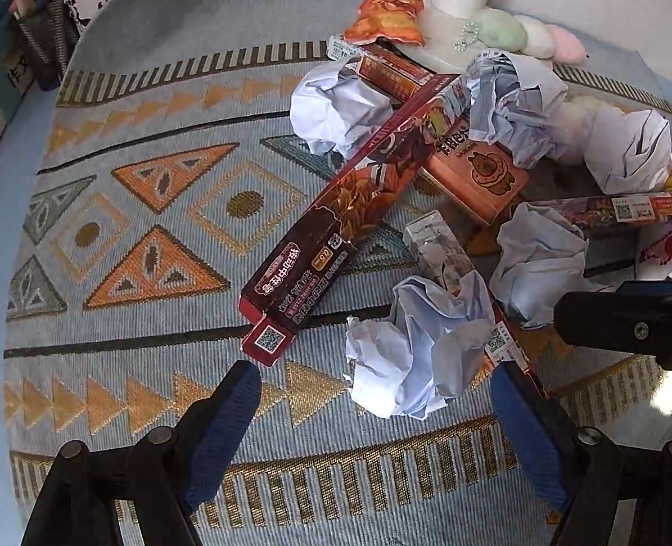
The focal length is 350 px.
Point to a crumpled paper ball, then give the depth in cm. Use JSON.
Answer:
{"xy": [418, 347], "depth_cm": 10.1}

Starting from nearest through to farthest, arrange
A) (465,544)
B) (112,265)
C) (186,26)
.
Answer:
(465,544)
(112,265)
(186,26)

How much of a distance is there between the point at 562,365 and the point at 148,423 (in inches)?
8.02

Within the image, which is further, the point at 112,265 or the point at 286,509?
the point at 112,265

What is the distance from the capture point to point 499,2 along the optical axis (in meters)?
0.273

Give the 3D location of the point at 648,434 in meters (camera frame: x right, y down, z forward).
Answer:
(0.187, 0.101, 0.127)

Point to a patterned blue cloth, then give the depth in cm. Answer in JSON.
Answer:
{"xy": [153, 111], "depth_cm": 19.8}

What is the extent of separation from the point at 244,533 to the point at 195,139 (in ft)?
0.693

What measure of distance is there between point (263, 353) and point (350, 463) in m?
0.059

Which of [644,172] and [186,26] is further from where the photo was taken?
[186,26]

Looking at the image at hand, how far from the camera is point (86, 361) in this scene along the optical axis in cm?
13.9

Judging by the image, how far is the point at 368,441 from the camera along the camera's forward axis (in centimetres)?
13.3

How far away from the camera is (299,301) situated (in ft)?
0.458

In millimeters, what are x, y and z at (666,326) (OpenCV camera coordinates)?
(89, 15, 61)

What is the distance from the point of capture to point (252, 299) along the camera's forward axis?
13.8 centimetres

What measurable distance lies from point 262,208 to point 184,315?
6.5 cm

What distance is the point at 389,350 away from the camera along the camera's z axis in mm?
103

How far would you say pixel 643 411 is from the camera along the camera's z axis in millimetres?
133

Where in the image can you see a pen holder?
[49,37]

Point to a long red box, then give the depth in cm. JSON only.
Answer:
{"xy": [339, 212], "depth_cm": 14.2}

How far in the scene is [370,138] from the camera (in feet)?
0.508
